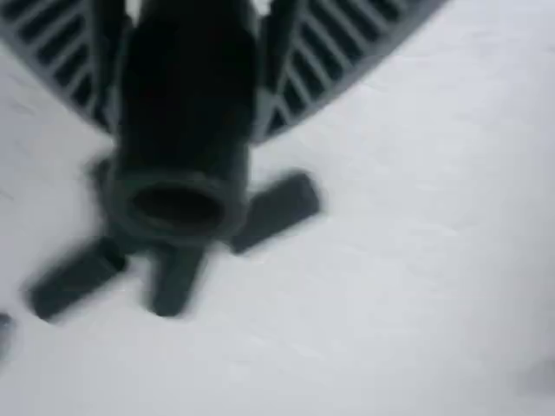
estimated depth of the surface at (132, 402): 9.4 inches.
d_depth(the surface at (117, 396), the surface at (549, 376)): 1.7 inches.
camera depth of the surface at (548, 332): 8.3 inches.
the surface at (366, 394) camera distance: 8.4 inches.
